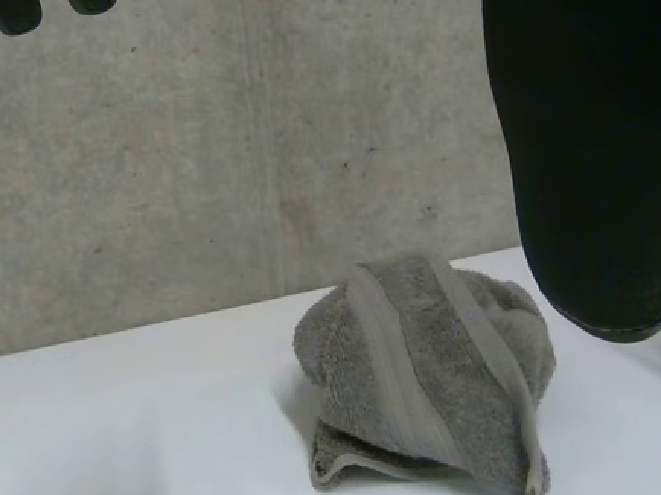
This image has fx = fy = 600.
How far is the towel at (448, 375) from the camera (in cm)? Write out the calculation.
Actual size ≈ 17.2 cm
Edges: (303, 368), (548, 381)
Size in pixels = √((548 − 303)² + (381 − 368)²) = 245 px
Distance = focal length × actual size ÷ size in pixels = 600 × 17.2 ÷ 245 = 42.1 cm
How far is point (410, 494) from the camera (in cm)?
38.9
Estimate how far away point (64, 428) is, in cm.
51.6
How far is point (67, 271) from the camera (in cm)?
67.7
